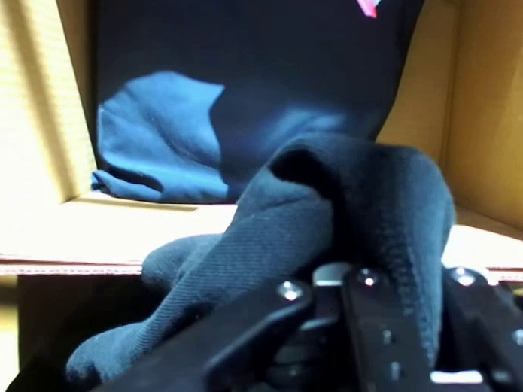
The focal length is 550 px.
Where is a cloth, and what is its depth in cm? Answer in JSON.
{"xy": [245, 59], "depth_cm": 42.9}
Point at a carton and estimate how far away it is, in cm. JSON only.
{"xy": [520, 106], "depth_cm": 37.0}
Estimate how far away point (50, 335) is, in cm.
50.2
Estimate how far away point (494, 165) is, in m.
0.405
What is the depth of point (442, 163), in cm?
50.1
